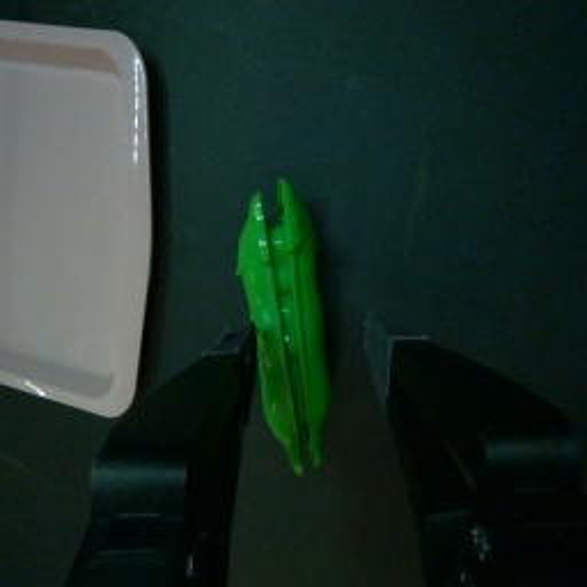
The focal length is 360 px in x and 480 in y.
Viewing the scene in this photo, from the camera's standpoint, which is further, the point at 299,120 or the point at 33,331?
the point at 33,331

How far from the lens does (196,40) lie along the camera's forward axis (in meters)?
0.17

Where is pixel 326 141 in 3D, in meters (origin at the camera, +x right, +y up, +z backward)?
(0.014, 0.049, -0.157)

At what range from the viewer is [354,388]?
0.16m

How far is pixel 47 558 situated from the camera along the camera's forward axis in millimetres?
229

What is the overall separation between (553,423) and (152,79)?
190 millimetres

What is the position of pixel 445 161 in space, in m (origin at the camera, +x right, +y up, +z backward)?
(0.061, 0.039, -0.144)

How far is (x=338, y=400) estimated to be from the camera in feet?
0.54

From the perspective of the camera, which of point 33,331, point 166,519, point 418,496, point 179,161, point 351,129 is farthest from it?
point 33,331

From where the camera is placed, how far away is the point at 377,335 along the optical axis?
131mm

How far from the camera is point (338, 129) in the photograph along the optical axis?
6.10 inches

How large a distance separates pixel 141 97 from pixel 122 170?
3.1cm

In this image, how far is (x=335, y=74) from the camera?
0.15 metres

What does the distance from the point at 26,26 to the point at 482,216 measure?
0.23m

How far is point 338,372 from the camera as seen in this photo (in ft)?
0.54

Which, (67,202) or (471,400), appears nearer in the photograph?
(471,400)

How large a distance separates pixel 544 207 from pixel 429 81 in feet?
0.19
